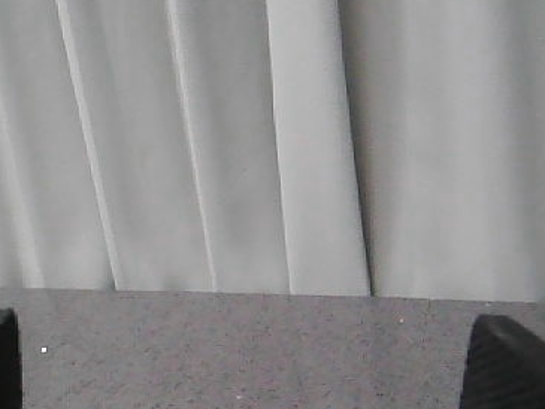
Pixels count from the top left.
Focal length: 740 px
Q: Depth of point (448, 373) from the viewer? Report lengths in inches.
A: 26.6
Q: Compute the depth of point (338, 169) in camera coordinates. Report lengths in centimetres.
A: 77.9
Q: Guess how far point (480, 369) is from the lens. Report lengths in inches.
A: 4.5
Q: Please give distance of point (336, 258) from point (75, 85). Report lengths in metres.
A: 0.350
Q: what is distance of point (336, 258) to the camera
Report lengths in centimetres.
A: 82.4
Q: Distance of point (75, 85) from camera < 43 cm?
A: nope
